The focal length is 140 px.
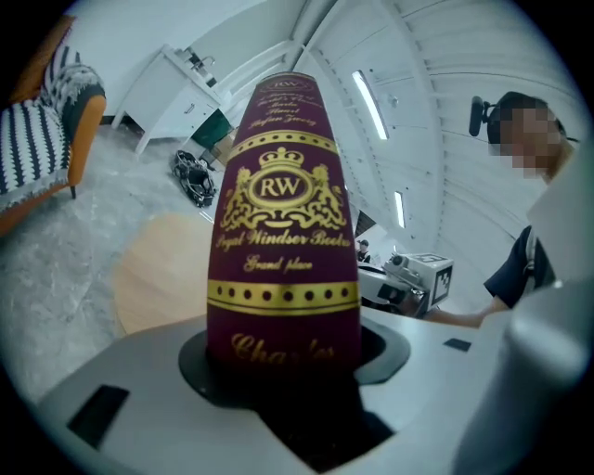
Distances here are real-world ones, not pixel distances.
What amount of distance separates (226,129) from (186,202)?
1.633 m

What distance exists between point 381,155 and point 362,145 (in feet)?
1.691

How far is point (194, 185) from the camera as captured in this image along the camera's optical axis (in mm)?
1194

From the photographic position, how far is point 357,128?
8.137 feet

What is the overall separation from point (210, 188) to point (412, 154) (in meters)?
3.117

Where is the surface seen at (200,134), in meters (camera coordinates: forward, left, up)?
(1.708, 1.545, 1.721)

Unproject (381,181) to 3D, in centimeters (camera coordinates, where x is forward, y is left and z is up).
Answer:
(335.7, -239.9, 159.8)

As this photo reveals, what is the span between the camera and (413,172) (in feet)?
6.705

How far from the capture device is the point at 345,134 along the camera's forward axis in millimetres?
3253

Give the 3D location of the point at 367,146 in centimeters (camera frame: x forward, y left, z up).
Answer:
(275.8, -170.7, 221.5)

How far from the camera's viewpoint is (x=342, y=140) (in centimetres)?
367.6

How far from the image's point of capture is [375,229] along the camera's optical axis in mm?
4462

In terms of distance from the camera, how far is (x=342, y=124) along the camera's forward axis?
9.918ft

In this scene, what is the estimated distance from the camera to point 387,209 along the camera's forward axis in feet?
13.103

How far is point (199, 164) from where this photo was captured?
4.067ft

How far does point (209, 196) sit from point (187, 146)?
3.890 ft
